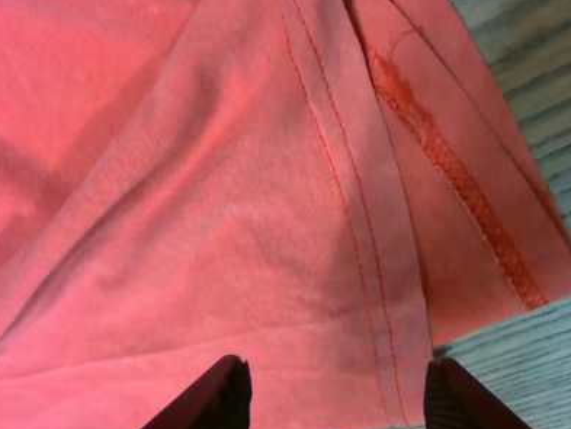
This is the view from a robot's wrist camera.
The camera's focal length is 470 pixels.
Shift needed to aim at the cloth at (205, 172), excluding any forward motion? Roughly is fine. Reply in plain English.
=> Shift 4 cm left and 2 cm up.
The cloth at (205, 172) — depth? Roughly is fine. Reply in plain English.
=> Maybe 16 cm.
